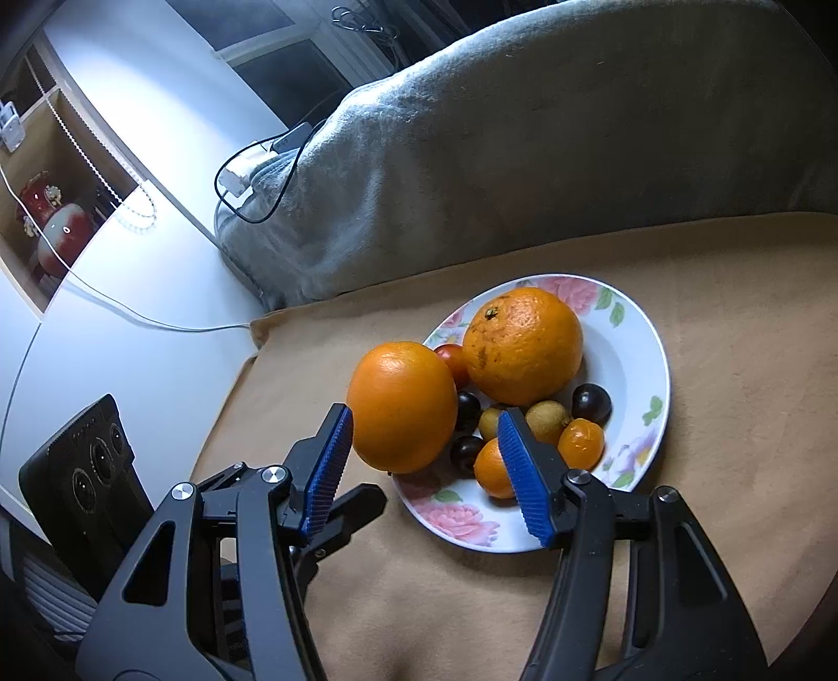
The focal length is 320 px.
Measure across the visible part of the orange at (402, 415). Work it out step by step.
Real size: about 7.2 cm
Edge pixels: (396, 342), (408, 472)
Size in pixels = sqrt((408 - 396)^2 + (472 - 342)^2) = 131 px
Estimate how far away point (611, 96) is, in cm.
13.2
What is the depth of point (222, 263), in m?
0.492
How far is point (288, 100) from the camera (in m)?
0.654
